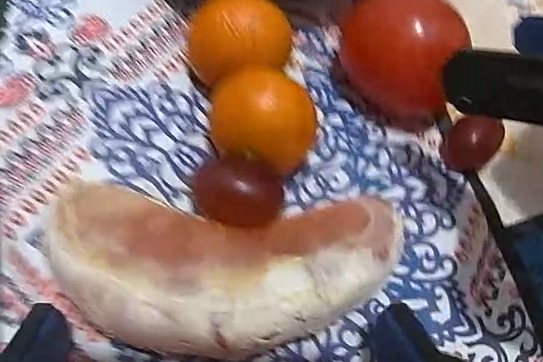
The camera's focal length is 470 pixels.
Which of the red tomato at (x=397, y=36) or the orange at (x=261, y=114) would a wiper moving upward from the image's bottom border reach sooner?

the orange

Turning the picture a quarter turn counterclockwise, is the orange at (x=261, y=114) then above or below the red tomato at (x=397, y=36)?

below

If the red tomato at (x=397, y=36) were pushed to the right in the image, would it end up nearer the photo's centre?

no

